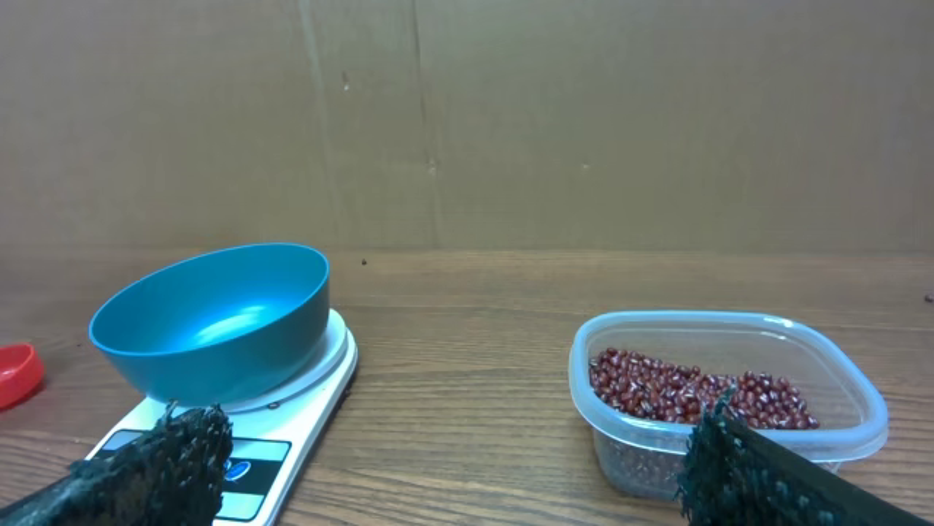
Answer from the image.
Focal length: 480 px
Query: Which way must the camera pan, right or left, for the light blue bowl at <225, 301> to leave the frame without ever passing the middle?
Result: right
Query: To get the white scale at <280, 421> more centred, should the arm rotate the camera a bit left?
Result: yes
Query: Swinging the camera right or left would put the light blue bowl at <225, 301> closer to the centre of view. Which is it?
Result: left
